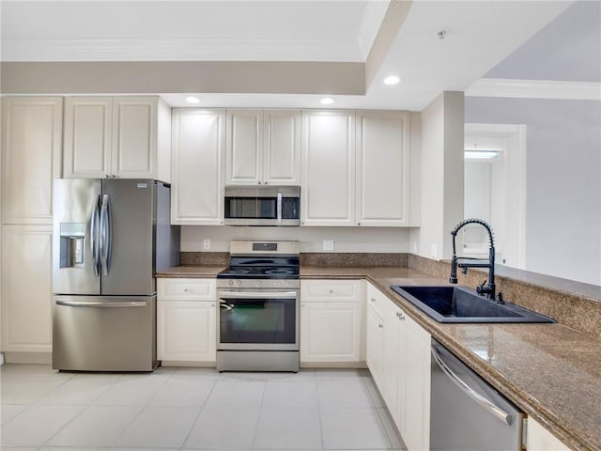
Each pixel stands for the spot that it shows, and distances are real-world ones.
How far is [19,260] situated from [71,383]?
4.04ft

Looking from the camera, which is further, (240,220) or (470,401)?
(240,220)

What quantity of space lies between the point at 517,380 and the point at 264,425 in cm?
176

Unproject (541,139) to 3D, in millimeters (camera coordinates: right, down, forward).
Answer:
(2497, -891, 3373)

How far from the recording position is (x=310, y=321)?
2908 mm

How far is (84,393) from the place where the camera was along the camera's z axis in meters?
2.54

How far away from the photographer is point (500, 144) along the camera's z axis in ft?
11.3

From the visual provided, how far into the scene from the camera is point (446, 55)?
6.89 feet

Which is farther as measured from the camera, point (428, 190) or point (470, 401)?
point (428, 190)

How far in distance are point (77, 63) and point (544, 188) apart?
15.2ft

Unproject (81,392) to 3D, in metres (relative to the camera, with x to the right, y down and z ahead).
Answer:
(-1.72, 1.31, 2.55)

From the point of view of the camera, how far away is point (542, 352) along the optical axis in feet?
3.58

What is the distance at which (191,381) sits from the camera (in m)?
2.75

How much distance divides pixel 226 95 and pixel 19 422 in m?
2.84

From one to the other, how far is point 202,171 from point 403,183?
196cm

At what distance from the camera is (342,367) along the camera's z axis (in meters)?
2.98

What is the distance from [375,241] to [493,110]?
5.97 ft

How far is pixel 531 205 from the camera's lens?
333cm

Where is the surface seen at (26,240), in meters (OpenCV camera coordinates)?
(-2.50, 0.13, 2.97)

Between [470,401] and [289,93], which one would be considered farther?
[289,93]

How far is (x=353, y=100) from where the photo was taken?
2938 millimetres

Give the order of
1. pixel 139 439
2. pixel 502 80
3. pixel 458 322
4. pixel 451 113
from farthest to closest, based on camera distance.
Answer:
pixel 502 80 → pixel 451 113 → pixel 139 439 → pixel 458 322

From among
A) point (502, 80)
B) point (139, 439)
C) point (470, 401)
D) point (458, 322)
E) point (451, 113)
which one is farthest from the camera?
point (502, 80)
